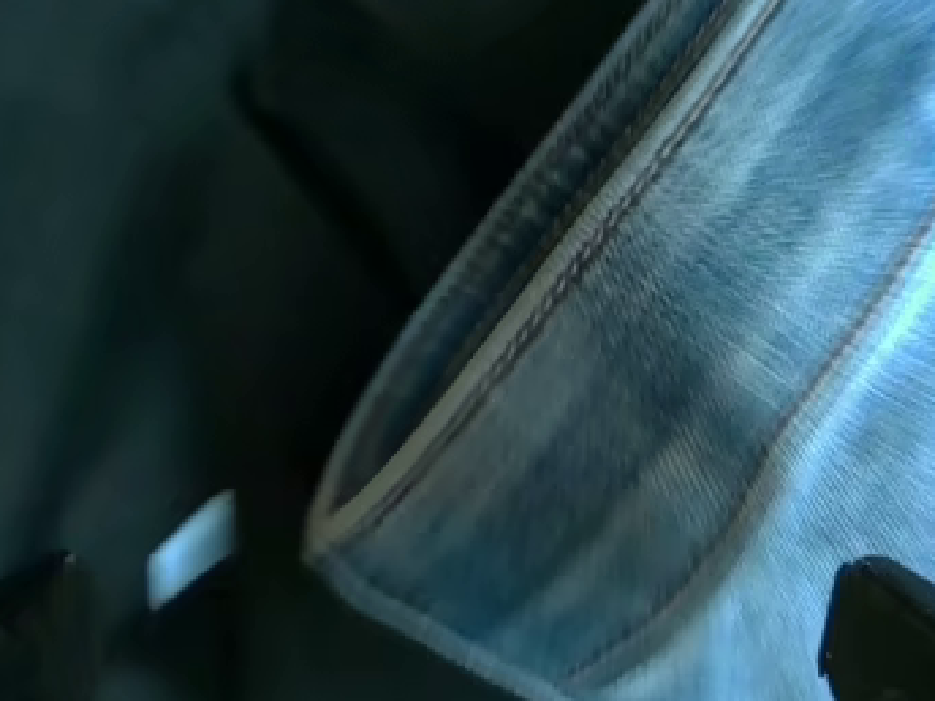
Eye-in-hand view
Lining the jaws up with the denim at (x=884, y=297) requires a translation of 6.2 cm to the right and 1.5 cm up.
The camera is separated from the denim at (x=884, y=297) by 12.8 cm.
